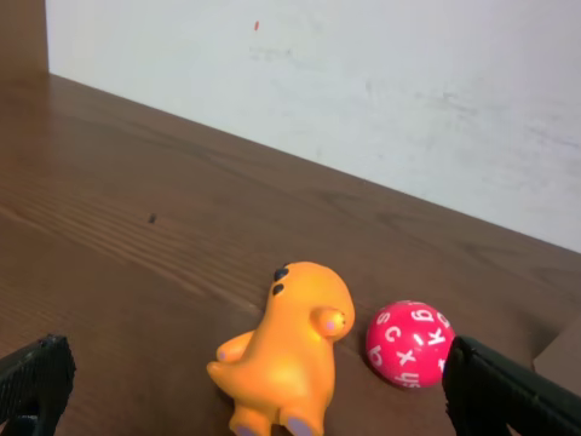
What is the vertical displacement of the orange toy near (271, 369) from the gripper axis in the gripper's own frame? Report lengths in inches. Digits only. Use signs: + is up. -4.0
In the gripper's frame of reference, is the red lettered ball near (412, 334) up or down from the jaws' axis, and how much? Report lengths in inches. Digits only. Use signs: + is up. -5.0
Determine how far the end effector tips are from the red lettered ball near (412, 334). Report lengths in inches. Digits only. 8.9
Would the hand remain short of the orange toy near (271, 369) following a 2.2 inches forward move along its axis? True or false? true
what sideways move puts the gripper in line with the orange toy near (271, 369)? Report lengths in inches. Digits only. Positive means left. -0.4
